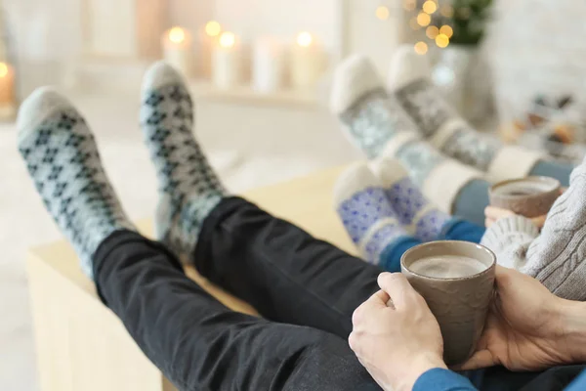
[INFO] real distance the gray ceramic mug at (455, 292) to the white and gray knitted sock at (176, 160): 21 inches
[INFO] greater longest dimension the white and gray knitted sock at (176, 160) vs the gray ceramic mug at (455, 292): the white and gray knitted sock
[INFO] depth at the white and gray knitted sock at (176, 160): 54 inches
